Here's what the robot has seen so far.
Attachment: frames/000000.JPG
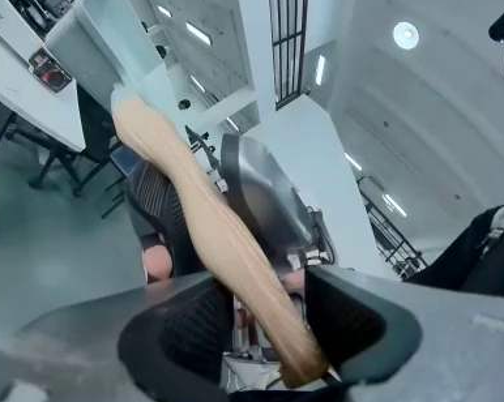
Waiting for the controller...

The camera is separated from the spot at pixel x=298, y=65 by three hundred twenty-one centimetres.
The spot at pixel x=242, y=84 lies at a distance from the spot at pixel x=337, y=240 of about three hundred sixty-five centimetres.
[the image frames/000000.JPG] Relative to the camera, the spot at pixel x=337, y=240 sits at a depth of three hundred nine centimetres.
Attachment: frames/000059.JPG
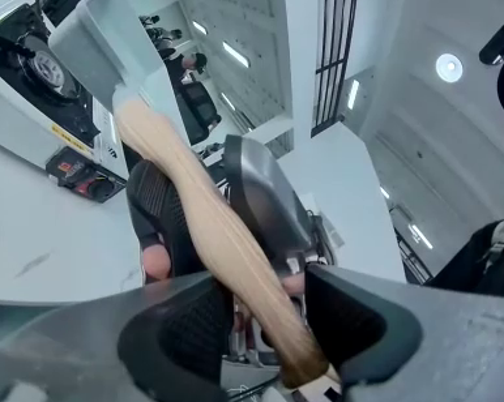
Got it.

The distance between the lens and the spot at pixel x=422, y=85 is two hundred seventy-seven centimetres.
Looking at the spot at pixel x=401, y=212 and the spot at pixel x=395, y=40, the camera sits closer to the spot at pixel x=395, y=40.
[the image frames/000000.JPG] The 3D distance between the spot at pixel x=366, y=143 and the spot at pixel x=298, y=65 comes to three hundred seventy-five centimetres.
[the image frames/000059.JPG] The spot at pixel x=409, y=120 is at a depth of three hundred sixty-seven centimetres.
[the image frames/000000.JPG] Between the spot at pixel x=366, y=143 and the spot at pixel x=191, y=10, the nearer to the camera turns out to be the spot at pixel x=191, y=10.
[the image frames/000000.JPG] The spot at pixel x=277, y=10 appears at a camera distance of one hundred ninety-seven centimetres.
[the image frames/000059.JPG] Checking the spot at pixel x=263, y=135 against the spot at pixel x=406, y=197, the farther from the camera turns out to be the spot at pixel x=406, y=197.
